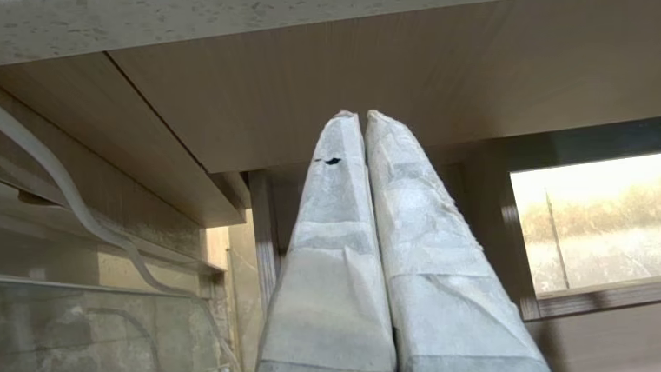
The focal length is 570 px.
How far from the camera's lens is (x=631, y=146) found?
0.798 metres

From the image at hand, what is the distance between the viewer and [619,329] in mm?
726

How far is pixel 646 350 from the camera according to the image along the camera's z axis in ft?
2.380

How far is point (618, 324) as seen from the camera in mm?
726

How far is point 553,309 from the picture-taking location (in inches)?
27.84

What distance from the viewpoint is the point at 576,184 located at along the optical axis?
100.0cm

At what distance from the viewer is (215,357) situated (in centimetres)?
84.5
